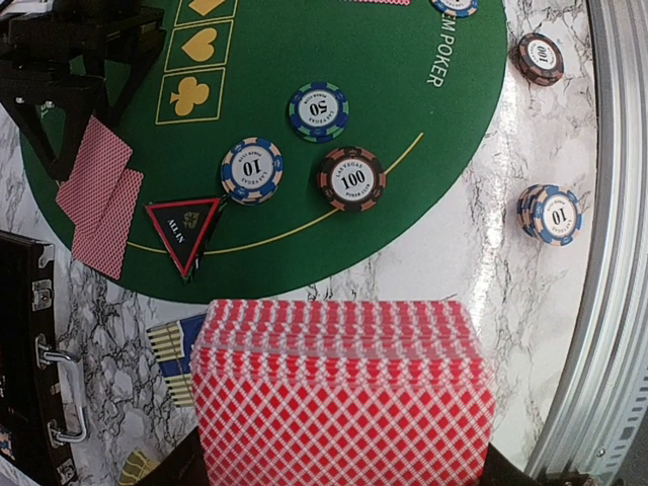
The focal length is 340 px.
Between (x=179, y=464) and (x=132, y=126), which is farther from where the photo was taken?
(x=132, y=126)

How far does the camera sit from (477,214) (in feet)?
0.718

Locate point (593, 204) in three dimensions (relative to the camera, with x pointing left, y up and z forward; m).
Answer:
(-0.206, 0.036, 0.210)

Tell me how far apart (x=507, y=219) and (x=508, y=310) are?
0.214 feet

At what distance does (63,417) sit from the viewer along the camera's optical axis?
255mm

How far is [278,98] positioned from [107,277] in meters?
0.198

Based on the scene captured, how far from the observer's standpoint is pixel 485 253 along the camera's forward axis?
8.67 inches

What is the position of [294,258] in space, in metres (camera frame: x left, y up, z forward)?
(0.024, -0.006, 0.228)

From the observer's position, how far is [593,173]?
0.209 metres

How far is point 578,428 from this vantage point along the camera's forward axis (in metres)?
0.221

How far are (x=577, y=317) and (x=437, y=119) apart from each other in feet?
0.612

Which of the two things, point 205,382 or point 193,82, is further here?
point 193,82

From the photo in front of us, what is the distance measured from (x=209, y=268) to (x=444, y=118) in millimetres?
196

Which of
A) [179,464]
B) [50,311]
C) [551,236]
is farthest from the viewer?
[50,311]

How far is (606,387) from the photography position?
21.7 cm

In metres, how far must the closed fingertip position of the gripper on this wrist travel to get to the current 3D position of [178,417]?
0.219

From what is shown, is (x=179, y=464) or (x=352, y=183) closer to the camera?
(x=179, y=464)

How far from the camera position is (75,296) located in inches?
9.75

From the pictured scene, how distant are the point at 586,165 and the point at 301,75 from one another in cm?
22.8

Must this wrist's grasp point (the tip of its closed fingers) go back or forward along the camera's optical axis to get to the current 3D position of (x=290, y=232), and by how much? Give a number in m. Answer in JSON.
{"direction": "forward", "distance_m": 0.134}

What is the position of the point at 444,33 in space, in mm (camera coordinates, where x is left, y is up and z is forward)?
(-86, 161, 210)

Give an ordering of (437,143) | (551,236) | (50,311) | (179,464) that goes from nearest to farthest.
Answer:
1. (179,464)
2. (551,236)
3. (437,143)
4. (50,311)

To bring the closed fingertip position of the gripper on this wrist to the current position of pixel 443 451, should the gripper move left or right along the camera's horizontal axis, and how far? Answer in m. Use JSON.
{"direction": "right", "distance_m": 0.021}

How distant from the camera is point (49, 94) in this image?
0.382ft

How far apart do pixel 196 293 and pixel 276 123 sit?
0.134 metres

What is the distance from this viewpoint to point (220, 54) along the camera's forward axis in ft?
0.735

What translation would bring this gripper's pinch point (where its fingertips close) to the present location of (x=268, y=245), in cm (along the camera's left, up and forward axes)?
(4.3, 5.6, 13.6)
